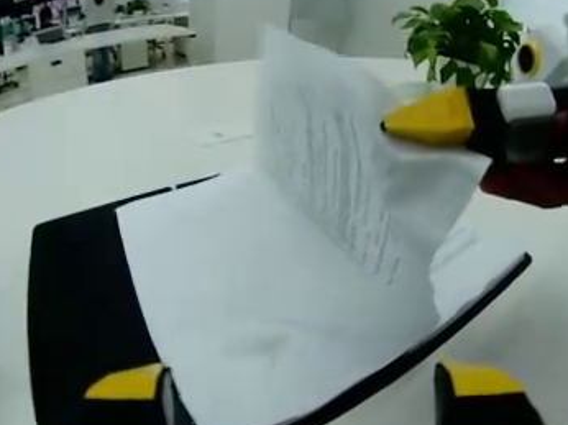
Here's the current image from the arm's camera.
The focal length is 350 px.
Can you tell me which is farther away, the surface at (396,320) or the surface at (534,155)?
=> That would be the surface at (396,320).
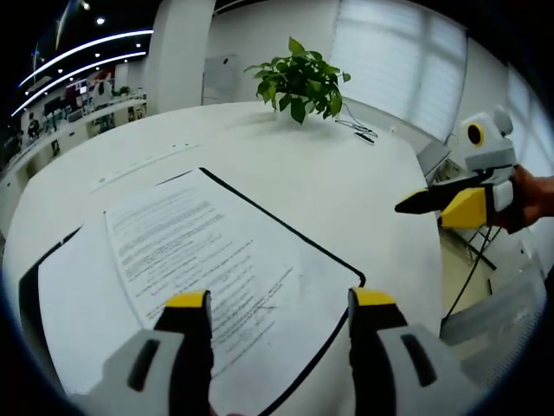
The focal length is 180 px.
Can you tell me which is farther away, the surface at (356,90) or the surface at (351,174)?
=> That would be the surface at (356,90).
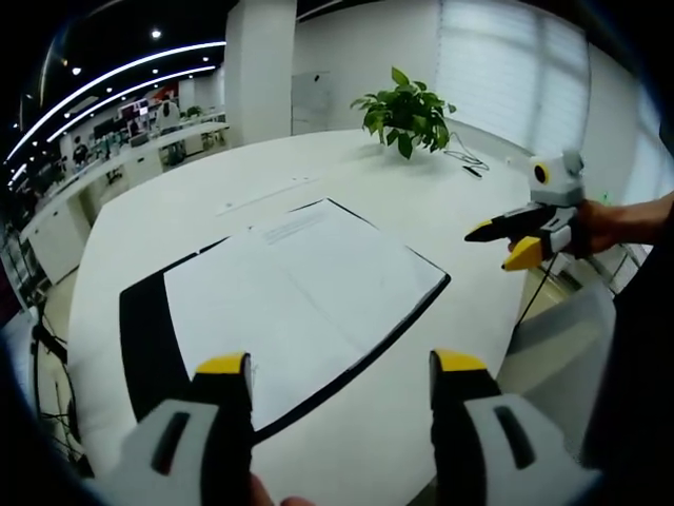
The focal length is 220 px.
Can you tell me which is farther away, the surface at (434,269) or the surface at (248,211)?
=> That would be the surface at (248,211).
